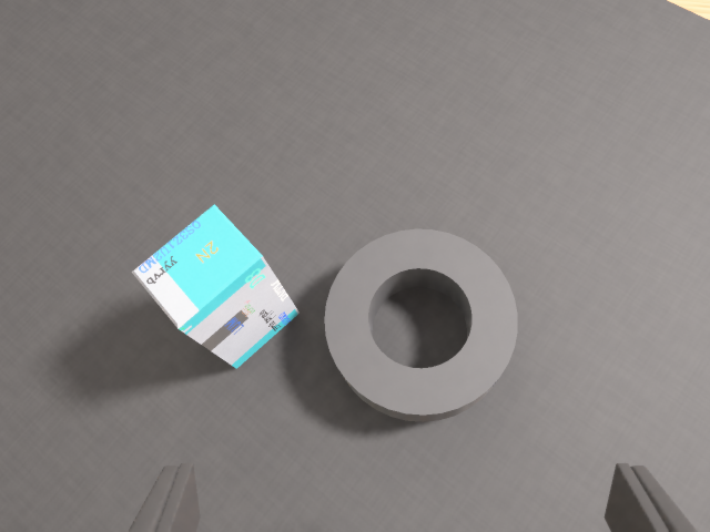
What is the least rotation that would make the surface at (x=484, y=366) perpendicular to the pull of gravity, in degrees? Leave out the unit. 0
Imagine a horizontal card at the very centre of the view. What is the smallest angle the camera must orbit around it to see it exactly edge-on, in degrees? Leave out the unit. 69
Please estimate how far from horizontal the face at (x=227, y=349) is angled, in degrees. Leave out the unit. 90
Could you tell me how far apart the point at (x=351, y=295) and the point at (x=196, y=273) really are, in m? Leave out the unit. 0.05
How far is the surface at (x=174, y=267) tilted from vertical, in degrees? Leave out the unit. 90
